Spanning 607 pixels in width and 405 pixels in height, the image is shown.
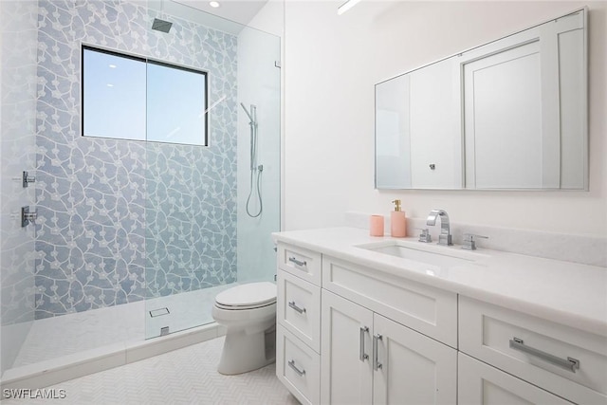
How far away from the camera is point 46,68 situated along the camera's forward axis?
2.35 metres

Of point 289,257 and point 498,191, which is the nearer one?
point 498,191

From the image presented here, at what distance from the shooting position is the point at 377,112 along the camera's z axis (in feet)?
5.44

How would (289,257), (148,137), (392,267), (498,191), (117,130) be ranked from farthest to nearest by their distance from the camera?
(117,130), (148,137), (289,257), (498,191), (392,267)

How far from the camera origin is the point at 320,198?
212 centimetres

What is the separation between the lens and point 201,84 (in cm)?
267

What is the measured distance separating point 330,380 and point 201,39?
2.95m

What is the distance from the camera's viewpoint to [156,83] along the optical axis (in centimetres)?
226

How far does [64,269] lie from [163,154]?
1.30m

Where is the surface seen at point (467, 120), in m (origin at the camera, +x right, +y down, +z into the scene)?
(0.71, -0.35, 1.27)

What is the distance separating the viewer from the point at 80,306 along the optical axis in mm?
2504

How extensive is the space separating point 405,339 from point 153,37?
9.58 ft

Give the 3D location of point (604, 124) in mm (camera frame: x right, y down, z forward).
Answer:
(932, -241, 910)

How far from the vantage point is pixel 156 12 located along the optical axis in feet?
7.64

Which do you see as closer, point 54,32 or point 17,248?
point 17,248

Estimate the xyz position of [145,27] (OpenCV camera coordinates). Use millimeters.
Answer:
(-1470, -1634, 2738)

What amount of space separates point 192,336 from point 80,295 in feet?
3.87

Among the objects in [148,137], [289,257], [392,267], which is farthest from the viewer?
[148,137]

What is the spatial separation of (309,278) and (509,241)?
0.81 m

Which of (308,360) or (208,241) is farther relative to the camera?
(208,241)

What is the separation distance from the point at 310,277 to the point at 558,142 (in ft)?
3.45

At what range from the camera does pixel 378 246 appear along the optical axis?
135 cm

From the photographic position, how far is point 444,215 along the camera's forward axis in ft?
4.13
